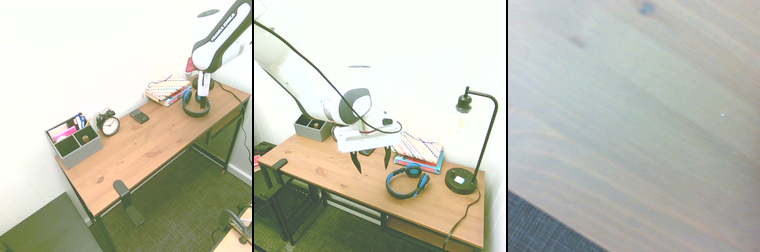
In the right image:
If you stretched a string from the spot at x=680, y=235 straight to the spot at x=673, y=13, how long would it be?
Answer: 13 centimeters.
Estimate depth: the spot at x=673, y=13.
Answer: 28 centimeters.
Measure the spot at x=683, y=27 to the spot at x=622, y=52, straight line.
Answer: 4 centimeters.
Work out how far the spot at x=622, y=52 is from the camera's viewpoint.
Answer: 28 centimeters.
Give the depth of the spot at x=646, y=141 relative to the camera.
Answer: 28 centimeters.
